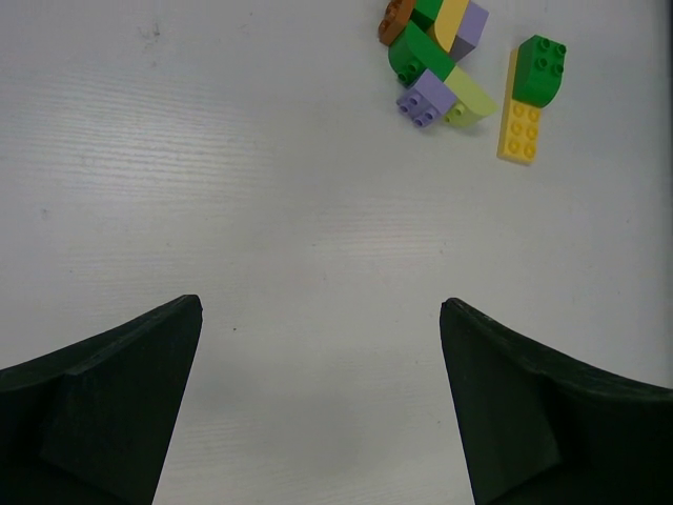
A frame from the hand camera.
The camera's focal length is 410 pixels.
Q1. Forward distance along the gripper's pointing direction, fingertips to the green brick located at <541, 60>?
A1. roughly 25.0 centimeters

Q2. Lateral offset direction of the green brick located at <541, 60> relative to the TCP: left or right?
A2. right

